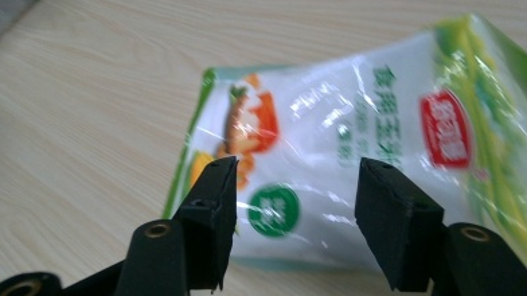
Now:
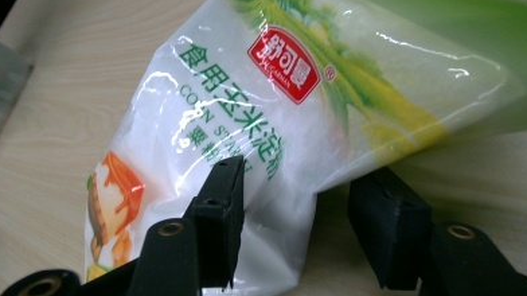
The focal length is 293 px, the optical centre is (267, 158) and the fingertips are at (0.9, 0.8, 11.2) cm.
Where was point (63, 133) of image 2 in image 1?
[104, 50]
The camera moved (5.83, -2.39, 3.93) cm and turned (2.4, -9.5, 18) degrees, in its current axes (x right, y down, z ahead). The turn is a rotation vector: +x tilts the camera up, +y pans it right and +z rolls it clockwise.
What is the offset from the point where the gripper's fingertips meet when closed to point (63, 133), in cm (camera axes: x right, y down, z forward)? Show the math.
Same point in image 1: (104, 50)
Lens distortion: small
Without the rotation = (104, 50) rotated by (-2.4, 9.5, -18) degrees = (143, 115)
Shift in x = 143 - 63 = 80 px
Pixels from centre = 143 - 267 = -124 px
Depth = (focal length × move right - pixels from centre × move ahead) / shift = (293 × 5.83 - (-124) × 3.93) / 80 = (1708.19 - (-487.32)) / 80 = 2195.51 / 80 = 27.4 cm
Right of the camera ≈ -19.3 cm
Down from the camera ≈ -2.3 cm
Offset = (right, down, depth) - fingertips = (-19.3, -2.3, 27.4) - (0.9, 0.8, 11.2) = (-20.2, -3.1, 16.2) cm
Between the fingers? no
